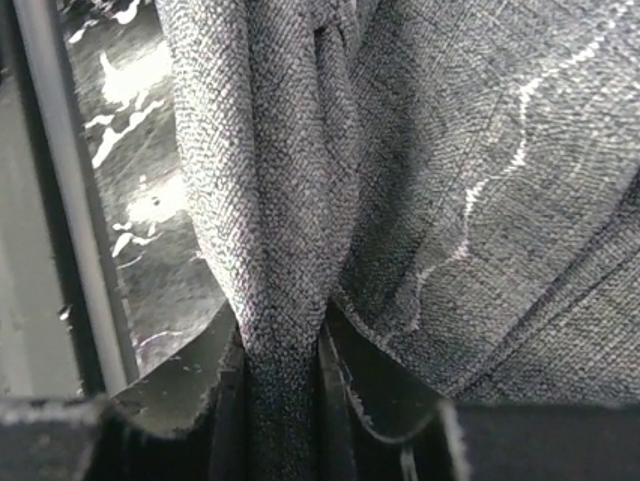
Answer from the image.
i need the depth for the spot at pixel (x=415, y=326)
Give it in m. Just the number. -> 0.131
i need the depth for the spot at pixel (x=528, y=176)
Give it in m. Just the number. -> 0.112
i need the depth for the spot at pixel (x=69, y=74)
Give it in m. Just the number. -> 0.222
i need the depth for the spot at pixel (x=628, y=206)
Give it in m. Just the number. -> 0.103
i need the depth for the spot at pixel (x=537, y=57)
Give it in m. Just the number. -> 0.110
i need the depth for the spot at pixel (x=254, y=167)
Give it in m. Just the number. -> 0.111
